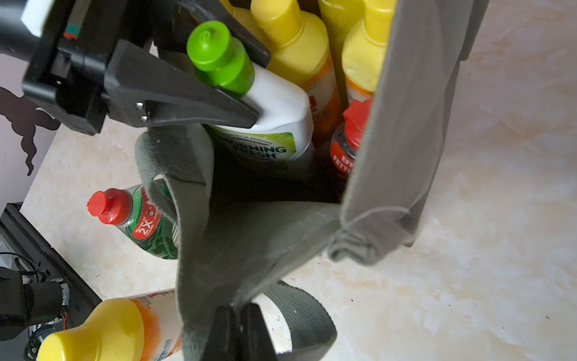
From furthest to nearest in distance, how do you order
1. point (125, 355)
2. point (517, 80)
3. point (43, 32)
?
point (517, 80)
point (125, 355)
point (43, 32)

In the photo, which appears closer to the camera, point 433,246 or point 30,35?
point 30,35

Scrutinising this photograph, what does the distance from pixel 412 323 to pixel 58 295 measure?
0.536 meters

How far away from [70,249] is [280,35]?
1.826 ft

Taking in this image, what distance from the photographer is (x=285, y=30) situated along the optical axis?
0.173 m

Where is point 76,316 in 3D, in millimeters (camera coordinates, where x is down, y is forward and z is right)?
(222, 431, -369)

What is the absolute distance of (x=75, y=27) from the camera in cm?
10.6

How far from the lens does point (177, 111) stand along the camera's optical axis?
0.488 feet

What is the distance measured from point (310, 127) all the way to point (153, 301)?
0.185 m

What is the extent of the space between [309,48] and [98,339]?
9.21 inches

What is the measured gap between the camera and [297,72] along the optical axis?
7.68 inches

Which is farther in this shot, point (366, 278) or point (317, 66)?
point (366, 278)

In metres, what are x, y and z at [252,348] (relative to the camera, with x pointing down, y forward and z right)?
(0.041, 0.073, -0.010)

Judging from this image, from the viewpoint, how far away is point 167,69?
0.413ft

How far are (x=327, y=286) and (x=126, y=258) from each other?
1.094 ft

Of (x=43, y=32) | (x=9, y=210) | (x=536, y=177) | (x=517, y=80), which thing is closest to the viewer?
(x=43, y=32)

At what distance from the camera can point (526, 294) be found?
0.308 metres

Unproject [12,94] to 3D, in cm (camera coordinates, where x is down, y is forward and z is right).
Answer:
(-17.6, 50.0, -61.0)

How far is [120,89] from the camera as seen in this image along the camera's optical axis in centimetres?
11.4

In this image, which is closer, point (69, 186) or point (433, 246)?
point (433, 246)

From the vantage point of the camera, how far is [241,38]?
15.6cm

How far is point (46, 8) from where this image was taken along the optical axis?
3.96 inches

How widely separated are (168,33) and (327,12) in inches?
4.57
